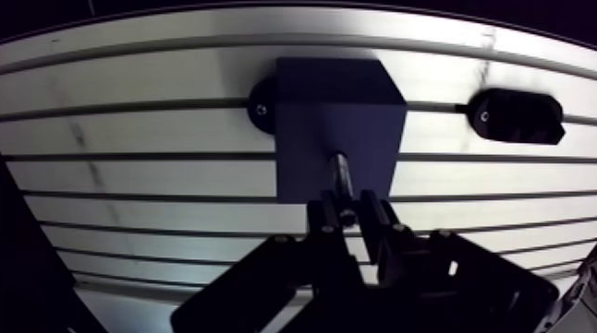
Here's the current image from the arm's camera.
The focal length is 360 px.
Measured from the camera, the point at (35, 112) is 26.4 cm away.
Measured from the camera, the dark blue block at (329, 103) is 19.0 cm away.
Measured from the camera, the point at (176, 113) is 26.8 cm away.
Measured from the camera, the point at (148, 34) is 22.6 cm away.
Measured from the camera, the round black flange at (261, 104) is 25.2 cm away.
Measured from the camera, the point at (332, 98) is 19.4 cm away.
